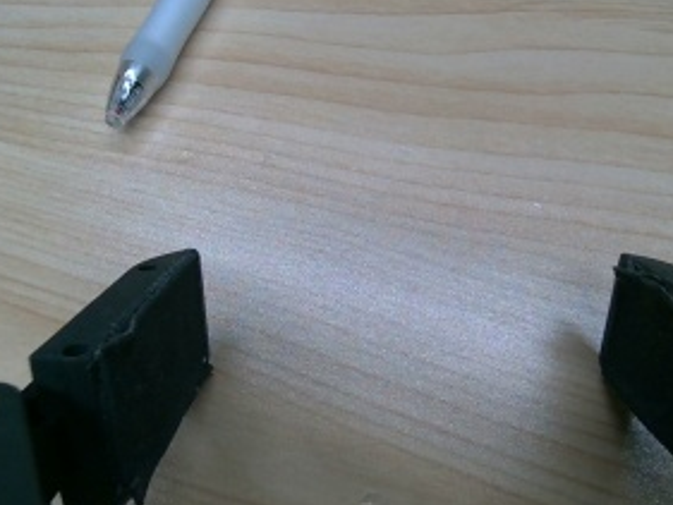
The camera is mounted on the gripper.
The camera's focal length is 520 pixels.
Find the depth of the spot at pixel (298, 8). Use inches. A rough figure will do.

It's 6in away.

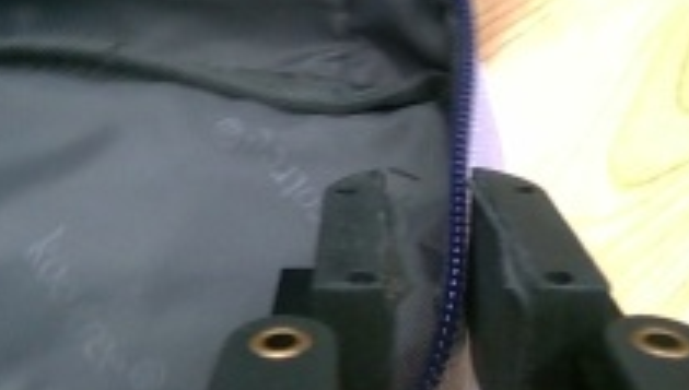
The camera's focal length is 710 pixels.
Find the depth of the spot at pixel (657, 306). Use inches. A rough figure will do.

It's 6in away.

